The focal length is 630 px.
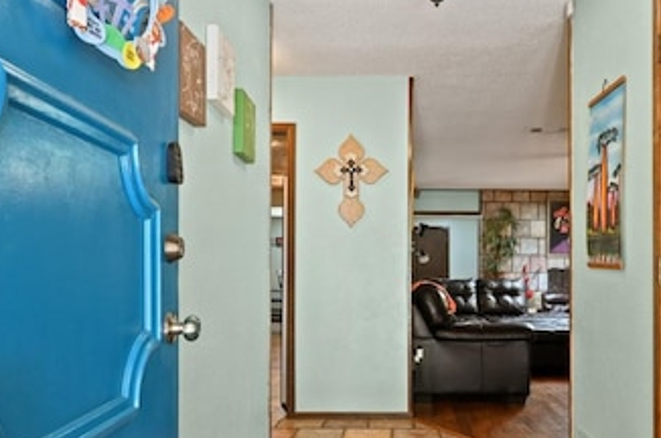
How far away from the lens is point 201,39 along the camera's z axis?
2.08 metres

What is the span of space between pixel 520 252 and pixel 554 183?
1.21 m

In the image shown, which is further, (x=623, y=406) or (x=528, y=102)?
(x=528, y=102)

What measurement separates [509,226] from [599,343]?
23.5ft

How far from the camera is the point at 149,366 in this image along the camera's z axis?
40.9 inches

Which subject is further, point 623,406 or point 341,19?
point 341,19

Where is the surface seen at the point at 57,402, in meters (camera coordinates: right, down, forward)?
(-0.32, 0.22, 0.76)

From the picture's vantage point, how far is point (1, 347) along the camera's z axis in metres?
0.66

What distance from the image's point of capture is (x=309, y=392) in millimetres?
4267

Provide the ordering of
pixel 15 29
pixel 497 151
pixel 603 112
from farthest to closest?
pixel 497 151
pixel 603 112
pixel 15 29

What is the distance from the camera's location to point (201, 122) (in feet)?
6.61

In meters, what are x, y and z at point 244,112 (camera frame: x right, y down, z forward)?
(-0.32, -0.40, 2.53)

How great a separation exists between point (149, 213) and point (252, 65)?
189cm

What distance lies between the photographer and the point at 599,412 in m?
2.45

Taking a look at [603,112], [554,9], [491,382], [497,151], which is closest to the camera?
[603,112]

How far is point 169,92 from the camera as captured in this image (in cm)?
118

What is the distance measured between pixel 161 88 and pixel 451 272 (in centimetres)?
883

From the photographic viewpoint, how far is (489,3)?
3.13 metres

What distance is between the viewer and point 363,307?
4294 mm

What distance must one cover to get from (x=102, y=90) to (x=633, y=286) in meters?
1.93

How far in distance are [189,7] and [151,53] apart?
1.04 meters

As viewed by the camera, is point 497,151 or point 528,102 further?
point 497,151

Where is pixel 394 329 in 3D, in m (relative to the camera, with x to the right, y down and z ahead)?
(0.45, 0.76, 4.24)
